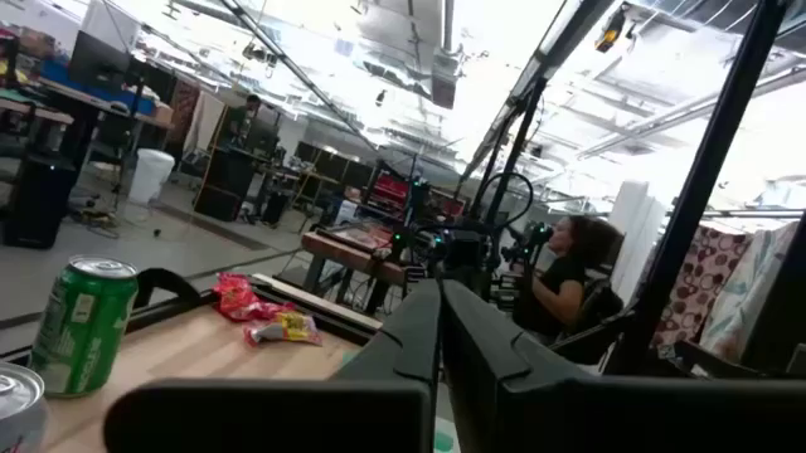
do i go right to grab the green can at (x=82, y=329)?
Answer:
no
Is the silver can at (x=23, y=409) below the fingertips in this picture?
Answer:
yes
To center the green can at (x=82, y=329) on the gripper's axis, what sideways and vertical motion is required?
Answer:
30.0cm left and 15.1cm down
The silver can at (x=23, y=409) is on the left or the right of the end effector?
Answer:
left
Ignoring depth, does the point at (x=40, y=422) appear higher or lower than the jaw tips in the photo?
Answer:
lower
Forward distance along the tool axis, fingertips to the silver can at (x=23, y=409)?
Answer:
5.8cm
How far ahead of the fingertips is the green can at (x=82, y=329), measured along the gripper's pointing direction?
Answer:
21.1cm
